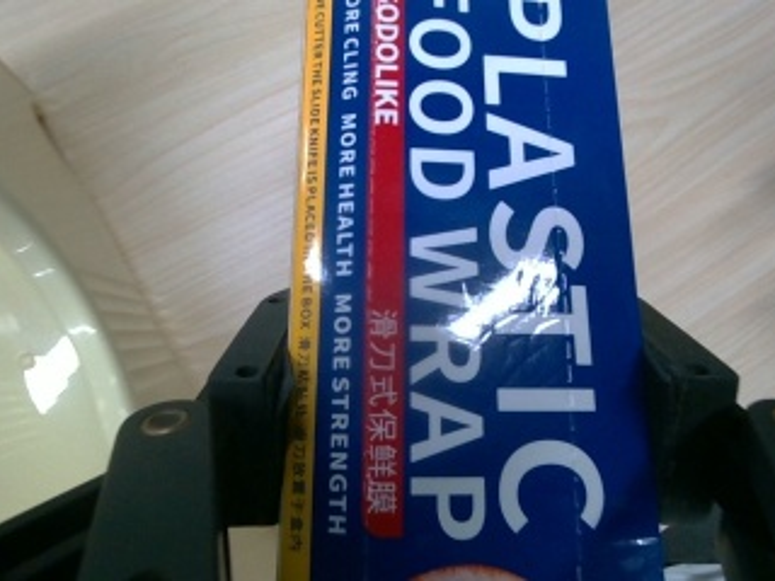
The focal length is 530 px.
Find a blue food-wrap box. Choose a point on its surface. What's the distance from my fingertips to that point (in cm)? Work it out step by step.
Where the fingertips would meet: at (439, 325), depth ≈ 11.4 cm
Blue food-wrap box: at (468, 468), depth ≈ 7.6 cm
Ahead = object depth - fingertip depth = 7.6 - 11.4 = -3.8 cm
Right of the fingertips ≈ 0.1 cm
Down from the fingertips ≈ 1.8 cm
Total distance = sqrt(ahead^2 + right^2 + down^2) = sqrt((-3.8)^2 + 0.1^2 + 1.8^2) = 4.2 cm
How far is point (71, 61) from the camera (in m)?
0.298
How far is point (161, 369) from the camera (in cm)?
26.1
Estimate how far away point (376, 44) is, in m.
0.095
